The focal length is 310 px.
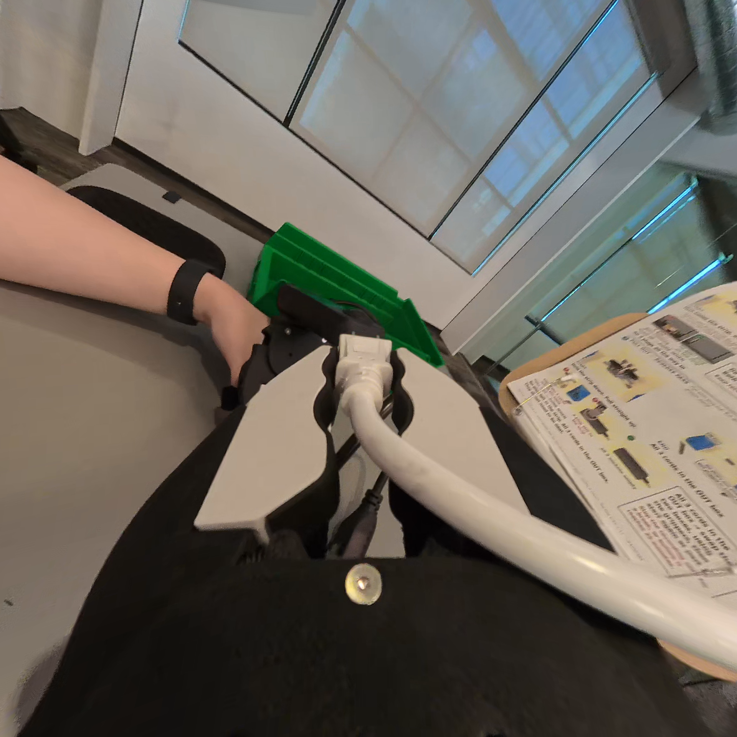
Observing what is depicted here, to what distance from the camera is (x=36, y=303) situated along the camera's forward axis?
27.0 centimetres

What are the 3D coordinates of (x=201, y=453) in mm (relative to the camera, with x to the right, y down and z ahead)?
(-43, 22, 79)

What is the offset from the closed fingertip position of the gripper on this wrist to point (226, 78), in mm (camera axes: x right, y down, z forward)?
(-937, -1915, 1900)

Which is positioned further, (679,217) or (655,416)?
(679,217)

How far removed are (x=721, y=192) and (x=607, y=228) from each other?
1199 mm

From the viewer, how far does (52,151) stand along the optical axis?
5.394 feet

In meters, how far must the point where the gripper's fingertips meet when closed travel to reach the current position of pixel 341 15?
2.908

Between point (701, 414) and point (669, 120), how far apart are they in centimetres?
368.5

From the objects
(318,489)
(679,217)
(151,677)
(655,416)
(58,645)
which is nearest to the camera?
(151,677)

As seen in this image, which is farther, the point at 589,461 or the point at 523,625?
the point at 589,461

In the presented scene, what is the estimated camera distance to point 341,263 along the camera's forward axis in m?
0.566

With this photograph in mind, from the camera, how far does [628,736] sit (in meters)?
0.037

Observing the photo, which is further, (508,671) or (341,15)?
(341,15)

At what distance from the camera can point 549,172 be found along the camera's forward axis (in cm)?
291.5

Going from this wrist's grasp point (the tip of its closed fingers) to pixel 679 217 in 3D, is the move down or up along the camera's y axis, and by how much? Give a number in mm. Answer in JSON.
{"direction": "up", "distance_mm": 1691}

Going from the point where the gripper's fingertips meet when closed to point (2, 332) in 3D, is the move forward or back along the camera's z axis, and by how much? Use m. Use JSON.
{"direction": "forward", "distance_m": 0.093}

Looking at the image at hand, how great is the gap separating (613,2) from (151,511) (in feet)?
12.488

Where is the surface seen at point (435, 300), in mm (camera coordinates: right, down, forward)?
(763, -776, 3522)

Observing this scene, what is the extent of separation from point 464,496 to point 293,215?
9.751 feet

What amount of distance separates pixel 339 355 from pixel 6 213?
0.302 metres

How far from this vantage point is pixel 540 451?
1.234 feet

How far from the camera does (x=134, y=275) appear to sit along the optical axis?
274 millimetres

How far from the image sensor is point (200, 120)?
2118 millimetres

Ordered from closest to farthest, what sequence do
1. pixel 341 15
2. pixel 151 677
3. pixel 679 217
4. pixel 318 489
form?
pixel 151 677 < pixel 318 489 < pixel 341 15 < pixel 679 217

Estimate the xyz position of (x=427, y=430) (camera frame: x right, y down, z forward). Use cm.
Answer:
(1.6, 1.7, 8.6)

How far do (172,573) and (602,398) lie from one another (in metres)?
0.466

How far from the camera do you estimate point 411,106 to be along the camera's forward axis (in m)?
2.358
